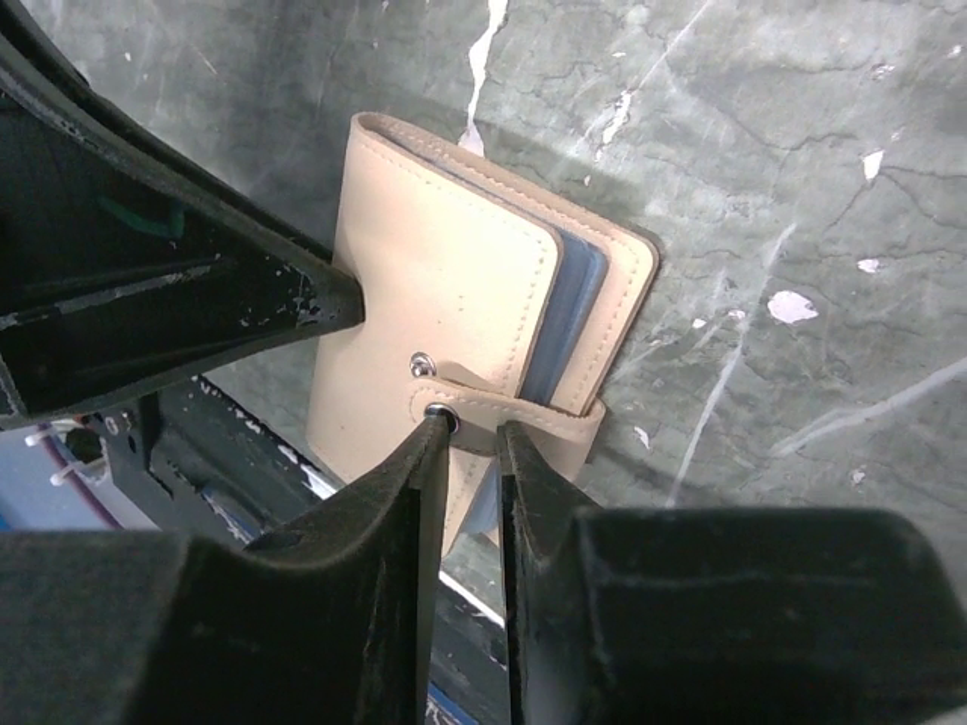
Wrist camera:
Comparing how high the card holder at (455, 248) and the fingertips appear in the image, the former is higher.
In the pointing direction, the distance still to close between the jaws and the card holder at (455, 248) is 0.026 metres.
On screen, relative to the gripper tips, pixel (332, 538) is lower.
